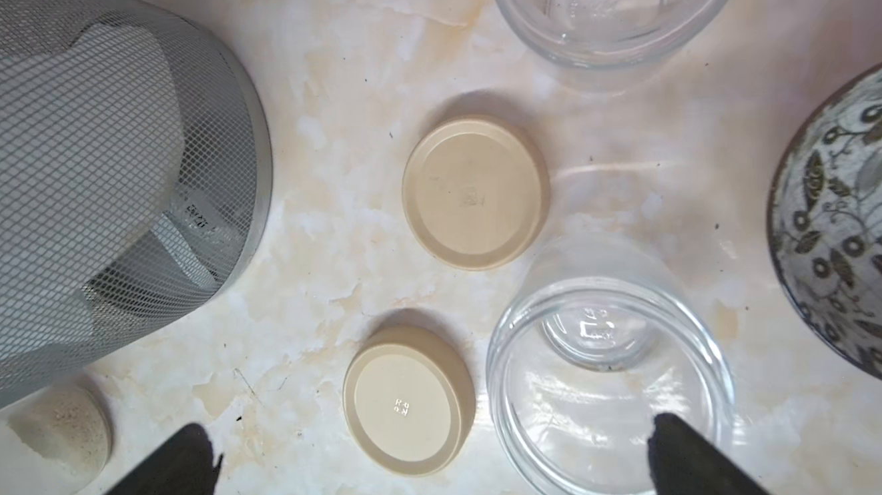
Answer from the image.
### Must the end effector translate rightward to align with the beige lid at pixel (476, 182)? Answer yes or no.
yes

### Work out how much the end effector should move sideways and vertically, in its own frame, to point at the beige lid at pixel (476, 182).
You'd move 2.3 cm right and 2.0 cm down.

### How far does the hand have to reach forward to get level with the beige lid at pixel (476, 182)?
I'd say 16.5 cm.

